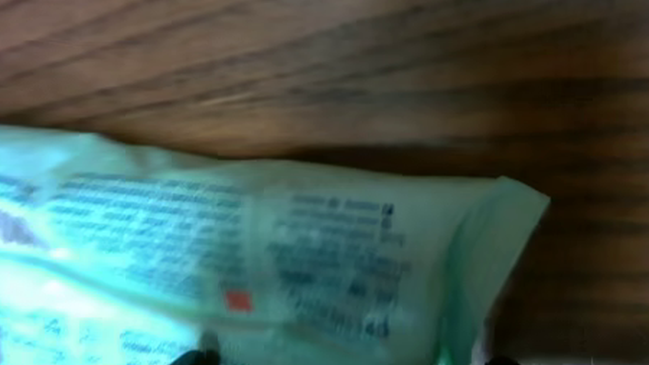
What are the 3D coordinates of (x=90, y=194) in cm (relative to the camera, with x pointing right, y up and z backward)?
(-5.2, -0.3, -10.7)

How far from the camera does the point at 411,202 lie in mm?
85

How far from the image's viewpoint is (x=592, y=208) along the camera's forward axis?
0.08m

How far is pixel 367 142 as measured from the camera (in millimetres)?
94

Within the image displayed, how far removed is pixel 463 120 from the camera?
0.09m

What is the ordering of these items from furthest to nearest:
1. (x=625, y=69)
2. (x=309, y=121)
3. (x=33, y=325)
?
(x=33, y=325), (x=309, y=121), (x=625, y=69)

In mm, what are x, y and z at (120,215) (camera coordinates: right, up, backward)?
(-45, -7, -105)

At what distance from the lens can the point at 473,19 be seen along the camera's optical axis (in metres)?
0.08

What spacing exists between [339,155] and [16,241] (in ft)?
0.27

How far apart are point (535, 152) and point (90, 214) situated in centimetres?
9.5

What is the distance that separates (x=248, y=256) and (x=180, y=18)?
0.165ft

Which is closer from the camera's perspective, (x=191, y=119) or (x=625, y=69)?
(x=625, y=69)

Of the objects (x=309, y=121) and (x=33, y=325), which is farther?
(x=33, y=325)

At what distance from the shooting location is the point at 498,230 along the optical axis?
0.274 ft

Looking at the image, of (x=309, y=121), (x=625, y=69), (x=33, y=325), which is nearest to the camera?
(x=625, y=69)

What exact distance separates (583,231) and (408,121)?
3.9 cm

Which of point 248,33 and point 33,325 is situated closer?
point 248,33

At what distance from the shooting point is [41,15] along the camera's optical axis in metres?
0.11

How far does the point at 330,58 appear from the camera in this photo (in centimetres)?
9.1

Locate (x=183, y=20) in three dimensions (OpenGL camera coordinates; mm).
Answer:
(-28, 33, -99)

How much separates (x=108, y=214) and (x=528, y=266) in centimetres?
9.0

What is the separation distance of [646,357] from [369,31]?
8.4cm

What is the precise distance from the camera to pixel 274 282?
9.3 centimetres
